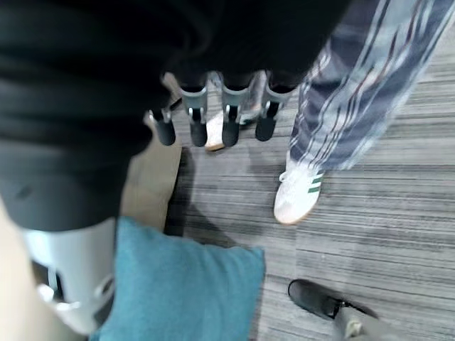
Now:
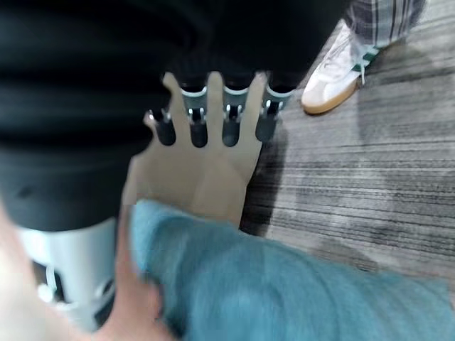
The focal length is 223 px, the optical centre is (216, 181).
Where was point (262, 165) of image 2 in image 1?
[180, 185]
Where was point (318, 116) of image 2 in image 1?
[211, 153]
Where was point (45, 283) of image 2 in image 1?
on the gripper
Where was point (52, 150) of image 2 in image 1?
on the gripper
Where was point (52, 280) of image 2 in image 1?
on the gripper
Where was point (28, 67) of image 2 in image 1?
on the gripper
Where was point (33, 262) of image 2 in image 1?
on the gripper
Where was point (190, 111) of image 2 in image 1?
on the gripper
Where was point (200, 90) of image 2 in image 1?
on the gripper
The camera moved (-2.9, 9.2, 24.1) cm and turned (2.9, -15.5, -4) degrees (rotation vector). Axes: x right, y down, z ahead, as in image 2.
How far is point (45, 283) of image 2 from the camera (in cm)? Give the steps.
Same point in image 1: it moves with the camera, so can't triangulate
Depth ≈ 6.4 cm
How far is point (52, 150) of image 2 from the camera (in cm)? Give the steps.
Same point in image 1: it moves with the camera, so can't triangulate
Depth ≈ 4.8 cm
